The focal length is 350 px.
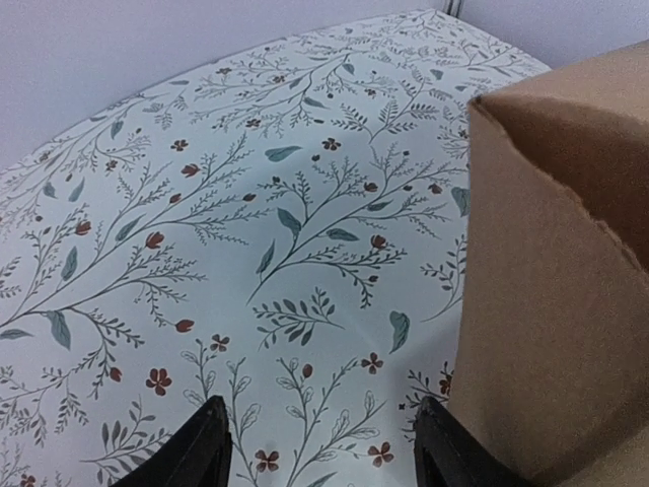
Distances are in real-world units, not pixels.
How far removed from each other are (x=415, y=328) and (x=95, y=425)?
0.21m

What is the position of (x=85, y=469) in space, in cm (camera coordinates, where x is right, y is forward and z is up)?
(-14.2, 14.2, -13.9)

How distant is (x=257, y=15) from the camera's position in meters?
0.39

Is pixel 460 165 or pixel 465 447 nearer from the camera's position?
pixel 465 447

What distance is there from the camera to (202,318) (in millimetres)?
206

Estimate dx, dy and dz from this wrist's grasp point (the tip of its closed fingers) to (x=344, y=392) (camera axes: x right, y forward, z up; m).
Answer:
(0.013, 0.092, -0.035)

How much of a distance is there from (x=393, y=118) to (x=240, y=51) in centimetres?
24.0

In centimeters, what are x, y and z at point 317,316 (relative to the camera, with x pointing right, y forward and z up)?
(-0.2, 21.2, -4.9)

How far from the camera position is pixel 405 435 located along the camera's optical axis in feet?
0.56

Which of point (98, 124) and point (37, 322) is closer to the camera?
point (37, 322)

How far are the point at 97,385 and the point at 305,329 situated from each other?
141mm

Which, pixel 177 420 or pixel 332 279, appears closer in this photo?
pixel 177 420

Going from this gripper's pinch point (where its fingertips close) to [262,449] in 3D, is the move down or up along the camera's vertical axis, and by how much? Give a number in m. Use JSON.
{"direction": "down", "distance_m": 0.063}

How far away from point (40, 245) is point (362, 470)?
29.8cm

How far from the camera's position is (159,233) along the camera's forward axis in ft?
0.79

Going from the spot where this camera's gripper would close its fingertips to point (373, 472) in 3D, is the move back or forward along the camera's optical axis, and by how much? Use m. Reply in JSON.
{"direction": "forward", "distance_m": 0.065}

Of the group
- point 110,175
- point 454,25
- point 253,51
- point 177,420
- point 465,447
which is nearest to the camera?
point 465,447

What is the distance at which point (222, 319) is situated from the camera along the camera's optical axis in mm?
207

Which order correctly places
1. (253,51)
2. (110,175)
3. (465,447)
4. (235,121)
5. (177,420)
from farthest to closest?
(253,51), (235,121), (110,175), (177,420), (465,447)

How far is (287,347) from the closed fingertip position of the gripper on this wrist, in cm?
10.9

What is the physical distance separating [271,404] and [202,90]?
33.4cm

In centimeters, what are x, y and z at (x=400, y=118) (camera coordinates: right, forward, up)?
(8.1, 33.5, 12.3)

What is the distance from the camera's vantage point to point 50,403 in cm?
16.1

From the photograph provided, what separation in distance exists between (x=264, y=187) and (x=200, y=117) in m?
0.13

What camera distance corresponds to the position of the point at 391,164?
0.961 ft

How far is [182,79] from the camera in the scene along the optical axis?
371mm

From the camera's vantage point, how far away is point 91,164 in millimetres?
284
